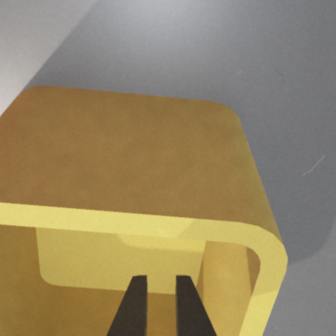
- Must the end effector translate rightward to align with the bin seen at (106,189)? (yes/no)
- no
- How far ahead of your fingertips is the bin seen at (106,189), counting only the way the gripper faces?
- 0.7 cm more.
